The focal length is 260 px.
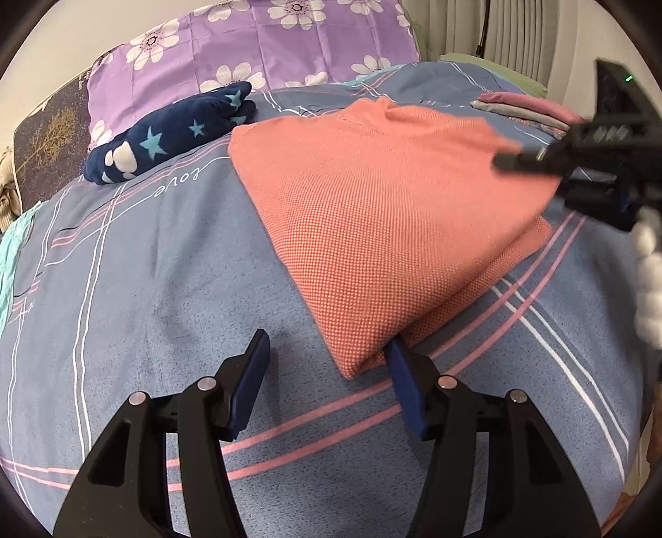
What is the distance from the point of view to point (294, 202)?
14.7 centimetres

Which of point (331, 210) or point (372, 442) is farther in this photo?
point (331, 210)

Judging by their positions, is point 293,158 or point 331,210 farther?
point 293,158

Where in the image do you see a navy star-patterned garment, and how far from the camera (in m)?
(174,133), 0.294 m

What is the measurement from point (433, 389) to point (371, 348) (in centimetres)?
3.4

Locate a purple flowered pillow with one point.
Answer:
(290, 46)

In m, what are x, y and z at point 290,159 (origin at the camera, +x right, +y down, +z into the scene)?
(-0.029, -0.084, 0.180)

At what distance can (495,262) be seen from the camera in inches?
5.13

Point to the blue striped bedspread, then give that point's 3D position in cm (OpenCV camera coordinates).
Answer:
(145,290), at (-13.7, 1.5, 15.4)

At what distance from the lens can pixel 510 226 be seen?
0.410ft

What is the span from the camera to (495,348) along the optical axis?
0.374ft

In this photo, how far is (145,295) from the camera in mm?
151

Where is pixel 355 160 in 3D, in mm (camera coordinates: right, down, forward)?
(19, -77, 167)

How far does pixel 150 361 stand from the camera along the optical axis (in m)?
0.120

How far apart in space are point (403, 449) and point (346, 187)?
0.465 ft

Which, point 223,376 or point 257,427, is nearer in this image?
point 223,376

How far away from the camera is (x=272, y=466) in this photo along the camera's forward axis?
0.088 metres

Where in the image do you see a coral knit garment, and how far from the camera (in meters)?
[372,199], 0.136 meters

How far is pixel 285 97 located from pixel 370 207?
0.555m

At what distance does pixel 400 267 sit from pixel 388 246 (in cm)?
1.3

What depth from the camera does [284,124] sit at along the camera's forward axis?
0.231 meters
